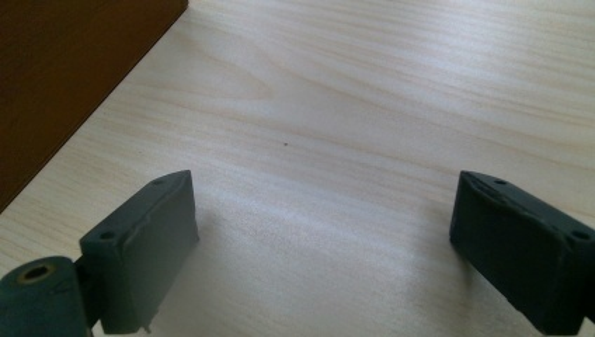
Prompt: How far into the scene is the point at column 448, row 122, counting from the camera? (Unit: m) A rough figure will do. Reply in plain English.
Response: In camera coordinates, the point at column 448, row 122 has a depth of 0.12 metres.

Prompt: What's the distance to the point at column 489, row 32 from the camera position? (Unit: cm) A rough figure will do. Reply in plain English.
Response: The point at column 489, row 32 has a depth from the camera of 15 centimetres.

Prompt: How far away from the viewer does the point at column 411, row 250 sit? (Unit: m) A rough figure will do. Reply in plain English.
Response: The depth of the point at column 411, row 250 is 0.10 metres.

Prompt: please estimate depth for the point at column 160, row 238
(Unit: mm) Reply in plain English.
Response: The z-distance from the camera to the point at column 160, row 238 is 69 millimetres.

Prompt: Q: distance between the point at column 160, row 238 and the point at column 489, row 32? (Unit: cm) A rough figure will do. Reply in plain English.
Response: A string stretched from the point at column 160, row 238 to the point at column 489, row 32 would measure 17 centimetres.

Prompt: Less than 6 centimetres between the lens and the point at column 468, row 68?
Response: No.

